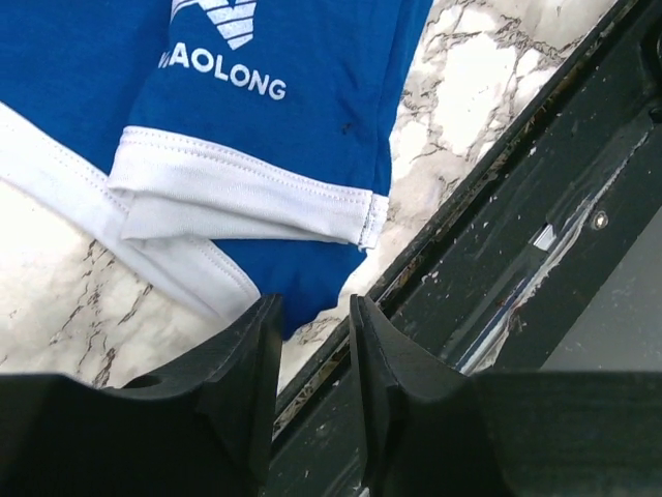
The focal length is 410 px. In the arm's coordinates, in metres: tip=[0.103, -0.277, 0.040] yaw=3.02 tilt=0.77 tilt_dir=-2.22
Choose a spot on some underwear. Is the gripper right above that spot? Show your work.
Underwear: pixel (208, 135)
Spot straight below the gripper: (298, 291)
Gap right in the image ≈ -0.032 m
Gap up in the image ≈ 0.060 m
Image right, in the arm's axes = (cos(yaw), sin(yaw)) = (cos(3.02), sin(3.02)) = (-0.993, 0.121)
Image up, in the arm's axes = (-sin(yaw), cos(yaw)) = (-0.121, -0.993)
Move = gap right × image right + gap up × image up = -0.032 × (-0.993, 0.121) + 0.060 × (-0.121, -0.993) = (0.025, -0.063) m
Goal = tip + move = (0.103, -0.277) + (0.025, -0.063) = (0.128, -0.340) m
Length of the move = √(0.025² + (-0.063)²) = 0.068 m
Lined up (within 0.02 m)? 0.068 ≥ 0.02, so no
